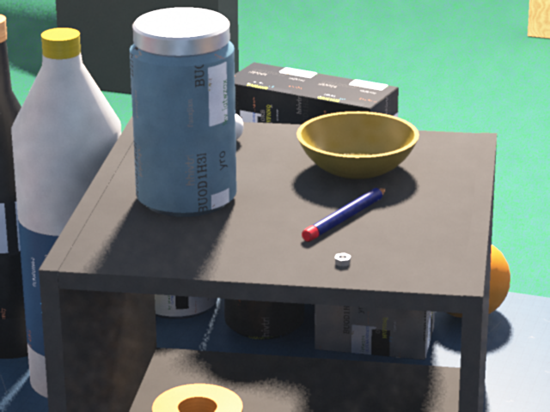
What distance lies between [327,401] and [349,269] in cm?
28.9

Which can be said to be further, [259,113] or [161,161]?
[259,113]

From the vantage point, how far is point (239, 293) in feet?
3.85

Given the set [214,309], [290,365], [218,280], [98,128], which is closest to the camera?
[218,280]

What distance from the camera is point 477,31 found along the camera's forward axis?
4.28 metres

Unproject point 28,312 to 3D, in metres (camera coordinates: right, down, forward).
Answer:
(-0.206, 0.089, 1.466)

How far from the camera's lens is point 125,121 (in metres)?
3.75

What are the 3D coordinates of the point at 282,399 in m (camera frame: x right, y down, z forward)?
(0.006, 0.160, 1.454)

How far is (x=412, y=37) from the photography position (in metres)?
4.25

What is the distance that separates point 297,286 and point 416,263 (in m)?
0.09

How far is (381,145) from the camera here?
1365 millimetres

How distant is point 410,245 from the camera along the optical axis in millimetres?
1222

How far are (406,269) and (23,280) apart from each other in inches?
15.96

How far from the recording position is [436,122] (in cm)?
373.6

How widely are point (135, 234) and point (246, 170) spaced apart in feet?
0.45

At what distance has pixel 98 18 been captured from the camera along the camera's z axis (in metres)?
3.85

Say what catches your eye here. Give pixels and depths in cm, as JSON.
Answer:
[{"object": "bowl", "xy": [357, 142], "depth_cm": 137.1}, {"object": "pen", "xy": [342, 215], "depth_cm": 125.1}]

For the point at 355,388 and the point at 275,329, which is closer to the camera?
the point at 355,388
